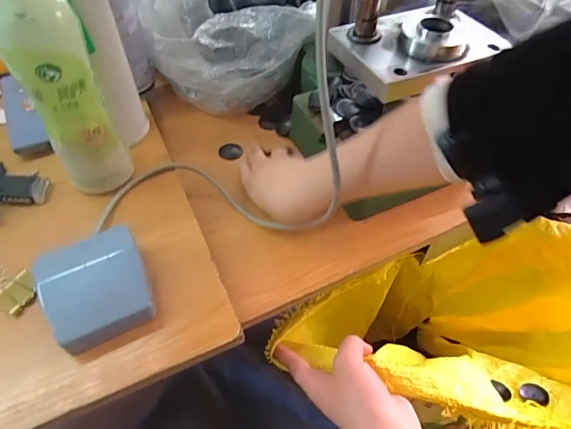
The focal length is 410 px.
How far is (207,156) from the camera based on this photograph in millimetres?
478

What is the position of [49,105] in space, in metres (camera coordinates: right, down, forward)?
(-0.194, -0.089, 0.333)

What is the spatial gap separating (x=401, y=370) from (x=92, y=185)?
32.9 cm

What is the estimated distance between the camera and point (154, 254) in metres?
0.371

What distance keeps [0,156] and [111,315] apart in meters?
0.275

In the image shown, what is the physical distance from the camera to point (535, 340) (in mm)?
540

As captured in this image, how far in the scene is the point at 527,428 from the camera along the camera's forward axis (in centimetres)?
32.0

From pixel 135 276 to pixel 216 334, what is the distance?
0.261 ft

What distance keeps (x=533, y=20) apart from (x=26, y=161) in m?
0.601

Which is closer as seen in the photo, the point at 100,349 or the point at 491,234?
the point at 491,234

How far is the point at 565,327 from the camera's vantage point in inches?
20.37

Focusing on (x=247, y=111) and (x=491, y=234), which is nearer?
(x=491, y=234)

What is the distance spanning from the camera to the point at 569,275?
0.526 m

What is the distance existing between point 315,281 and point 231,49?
29.5 centimetres

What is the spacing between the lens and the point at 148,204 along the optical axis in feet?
1.341

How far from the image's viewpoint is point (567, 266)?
53.0cm

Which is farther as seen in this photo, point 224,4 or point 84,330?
point 224,4

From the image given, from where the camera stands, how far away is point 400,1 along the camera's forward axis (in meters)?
0.578

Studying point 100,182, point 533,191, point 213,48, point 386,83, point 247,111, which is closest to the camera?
point 533,191

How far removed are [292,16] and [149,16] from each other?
175 millimetres

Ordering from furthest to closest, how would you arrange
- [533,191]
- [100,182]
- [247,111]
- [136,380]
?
[247,111] > [100,182] > [136,380] > [533,191]

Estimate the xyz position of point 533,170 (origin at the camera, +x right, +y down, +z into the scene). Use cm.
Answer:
(15.3, -2.7, 25.0)

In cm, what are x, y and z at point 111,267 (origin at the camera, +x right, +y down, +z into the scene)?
(-13.9, 4.3, 32.5)
